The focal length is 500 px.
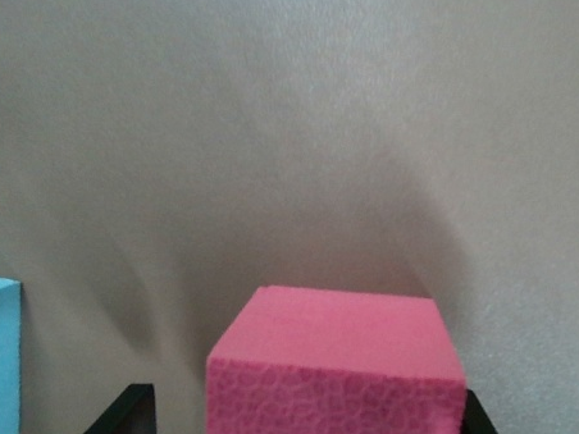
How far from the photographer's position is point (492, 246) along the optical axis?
160mm

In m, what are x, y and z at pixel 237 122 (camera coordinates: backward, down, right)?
(-0.167, -0.031, -0.017)

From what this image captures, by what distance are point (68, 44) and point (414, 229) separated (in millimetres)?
131

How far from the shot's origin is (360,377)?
0.360ft

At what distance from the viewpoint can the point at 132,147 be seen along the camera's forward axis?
0.174m

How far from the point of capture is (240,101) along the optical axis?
6.54 inches

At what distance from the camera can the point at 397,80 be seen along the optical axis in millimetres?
158

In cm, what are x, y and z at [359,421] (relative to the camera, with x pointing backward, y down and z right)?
(-11.1, 4.7, 1.6)

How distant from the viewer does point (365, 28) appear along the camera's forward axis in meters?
0.157

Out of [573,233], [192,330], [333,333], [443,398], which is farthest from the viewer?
[192,330]

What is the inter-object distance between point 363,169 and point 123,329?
0.338 ft

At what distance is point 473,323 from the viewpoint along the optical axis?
0.539 feet

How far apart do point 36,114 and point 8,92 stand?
0.012m

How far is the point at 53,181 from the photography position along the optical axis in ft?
0.589

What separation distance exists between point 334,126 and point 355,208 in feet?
0.091

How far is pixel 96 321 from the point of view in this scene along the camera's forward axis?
7.26 inches

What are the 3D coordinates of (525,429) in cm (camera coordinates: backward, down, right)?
(-16.6, 7.5, 8.3)

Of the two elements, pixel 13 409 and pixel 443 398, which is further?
pixel 13 409

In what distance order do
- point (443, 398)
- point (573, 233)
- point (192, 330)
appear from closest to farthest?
point (443, 398) → point (573, 233) → point (192, 330)

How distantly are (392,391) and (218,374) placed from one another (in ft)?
0.131

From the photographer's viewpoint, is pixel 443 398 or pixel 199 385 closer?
pixel 443 398

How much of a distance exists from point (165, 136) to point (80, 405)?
0.106 m

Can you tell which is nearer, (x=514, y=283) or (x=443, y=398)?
(x=443, y=398)
